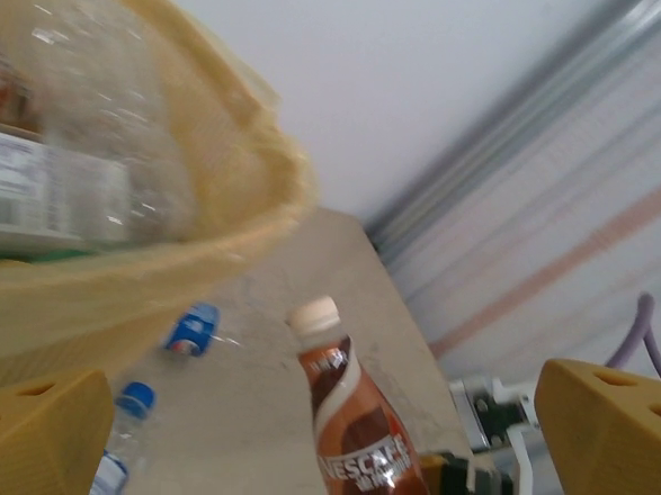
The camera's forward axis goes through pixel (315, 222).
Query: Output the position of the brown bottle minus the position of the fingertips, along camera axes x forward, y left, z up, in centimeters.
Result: [15.7, -2.9, -9.8]
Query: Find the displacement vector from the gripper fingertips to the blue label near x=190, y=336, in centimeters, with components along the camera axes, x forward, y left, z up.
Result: [35.2, 12.7, -8.2]
